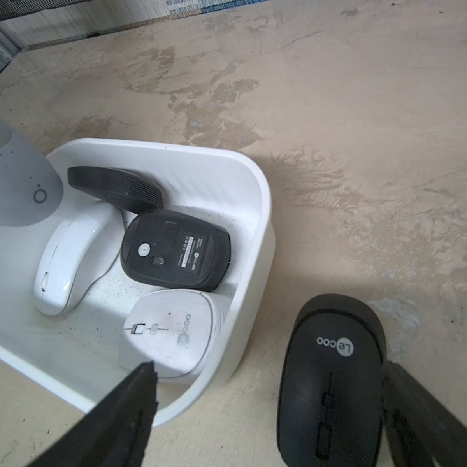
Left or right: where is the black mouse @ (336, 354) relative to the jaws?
Right
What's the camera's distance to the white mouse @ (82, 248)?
0.238 metres
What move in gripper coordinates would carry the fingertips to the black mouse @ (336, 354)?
0.038 metres to the right, 0.038 metres down, 0.043 metres forward
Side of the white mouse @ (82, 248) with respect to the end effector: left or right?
Left
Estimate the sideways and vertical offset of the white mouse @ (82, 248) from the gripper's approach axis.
0.171 metres to the left, 0.032 metres down
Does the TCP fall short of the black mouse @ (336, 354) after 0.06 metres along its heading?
No
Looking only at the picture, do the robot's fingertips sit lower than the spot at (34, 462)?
No
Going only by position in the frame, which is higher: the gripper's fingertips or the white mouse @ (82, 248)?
The white mouse @ (82, 248)
